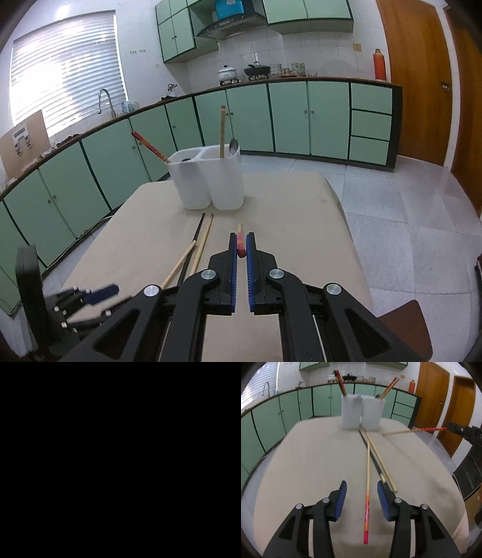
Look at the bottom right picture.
- Between the pale stick at (381, 461) and the table at (301, 467), how far is it in inches? Answer in JSON.
- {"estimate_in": 7.3}
- Give the depth of the spot at (393, 461) relative to the camera. (in inches) Answer in JSON.
- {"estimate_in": 8.6}
- What's the straight distance from the spot at (409, 408) over to the spot at (371, 531) in inches? Answer in JSON.
- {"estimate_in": 69.9}
- Between the pale stick at (381, 461) and the spot at (409, 408), which is further from where the shot was taken? Answer in JSON.
- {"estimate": "spot at (409, 408)"}
- What is the Euclidean distance between the spot at (393, 461) and the spot at (393, 448) in inches? Answer in JSON.
- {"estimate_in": 2.3}
- Need depth of the spot at (371, 531) from the camera. (in inches) Answer in JSON.
- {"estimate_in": 4.2}
